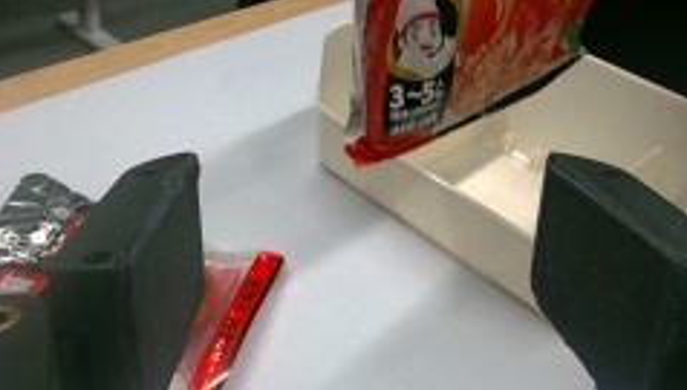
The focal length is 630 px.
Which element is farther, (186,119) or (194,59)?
(194,59)

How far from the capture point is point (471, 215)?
1.135ft

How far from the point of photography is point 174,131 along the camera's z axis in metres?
0.448

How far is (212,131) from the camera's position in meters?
0.455

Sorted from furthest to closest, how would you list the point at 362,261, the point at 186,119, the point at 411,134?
1. the point at 186,119
2. the point at 362,261
3. the point at 411,134

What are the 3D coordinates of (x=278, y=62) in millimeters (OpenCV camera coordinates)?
(-57, -115, 552)

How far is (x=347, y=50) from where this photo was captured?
0.419 m

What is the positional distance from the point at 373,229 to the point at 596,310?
0.992ft

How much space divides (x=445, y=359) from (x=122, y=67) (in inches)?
14.52

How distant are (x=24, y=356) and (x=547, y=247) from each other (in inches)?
3.05

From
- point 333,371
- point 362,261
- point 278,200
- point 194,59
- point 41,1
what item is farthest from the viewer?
point 41,1

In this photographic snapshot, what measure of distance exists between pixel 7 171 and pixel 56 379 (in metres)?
0.377

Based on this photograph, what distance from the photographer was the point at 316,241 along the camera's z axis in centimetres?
37.7

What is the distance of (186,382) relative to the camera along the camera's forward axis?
28.7 centimetres

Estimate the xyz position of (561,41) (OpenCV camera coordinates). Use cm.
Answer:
(10.5, -7.3, 30.7)

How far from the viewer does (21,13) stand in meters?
2.006

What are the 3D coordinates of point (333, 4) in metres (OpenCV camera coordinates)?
(-0.012, -0.210, 0.705)

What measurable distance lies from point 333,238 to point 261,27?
1.065ft

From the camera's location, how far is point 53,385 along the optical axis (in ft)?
0.197

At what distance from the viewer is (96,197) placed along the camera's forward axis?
0.381 m

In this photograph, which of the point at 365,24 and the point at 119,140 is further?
the point at 119,140

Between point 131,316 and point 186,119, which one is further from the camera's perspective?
point 186,119

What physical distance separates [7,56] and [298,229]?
5.712 feet
